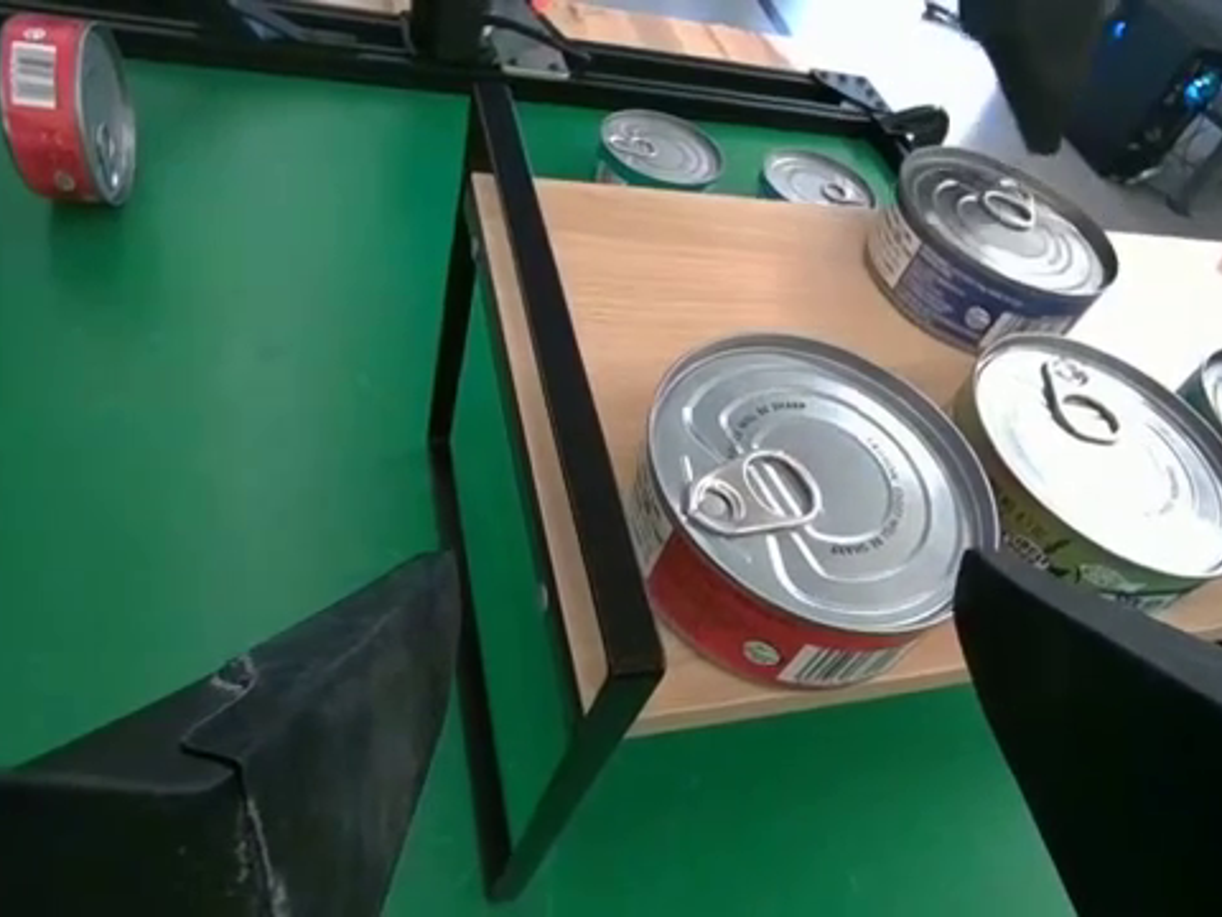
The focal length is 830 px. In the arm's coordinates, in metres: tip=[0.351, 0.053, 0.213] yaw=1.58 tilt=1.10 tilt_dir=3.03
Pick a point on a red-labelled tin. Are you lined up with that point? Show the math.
Red-labelled tin: pixel (808, 510)
Going straight down, the gripper lands: below the picture
Error right in the picture ≈ 0.035 m
Error up in the picture ≈ 0.053 m
Picture right, in the arm's axes = (cos(yaw), sin(yaw)) = (cos(1.58), sin(1.58)) = (-0.009, 1.000)
Picture up, in the arm's axes = (-sin(yaw), cos(yaw)) = (-1.000, -0.009)
Move = error right * picture right + error up * picture up = 0.035 * (-0.009, 1.000) + 0.053 * (-1.000, -0.009) = (-0.053, 0.035) m
New position = tip + move = (0.351, 0.053) + (-0.053, 0.035) = (0.298, 0.088) m
Distance to move = sqrt((-0.053)^2 + 0.035^2) = 0.064 m
Lined up (within 0.02 m)? 0.064 >= 0.02, so no
